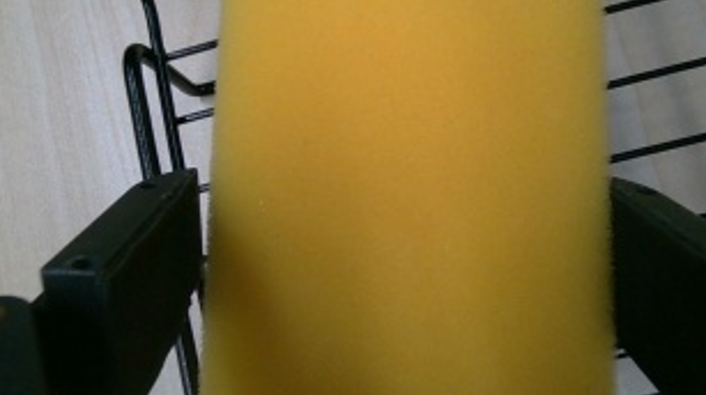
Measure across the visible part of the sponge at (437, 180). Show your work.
Physical size: about 6.0 cm
Edges: (212, 180), (605, 180)
Size in the image = 605 - 212 = 393 px
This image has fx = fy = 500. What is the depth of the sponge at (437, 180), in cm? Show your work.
Depth = focal length * physical size / size in the image = 500 * 6.0 / 393 = 7.6 cm
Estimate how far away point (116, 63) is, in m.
0.17
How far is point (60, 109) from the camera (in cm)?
16.7
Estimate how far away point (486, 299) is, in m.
0.07
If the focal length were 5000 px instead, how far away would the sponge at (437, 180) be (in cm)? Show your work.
Depth = focal length * physical size / size in the image = 5000 * 6.0 / 393 = 76.3 cm
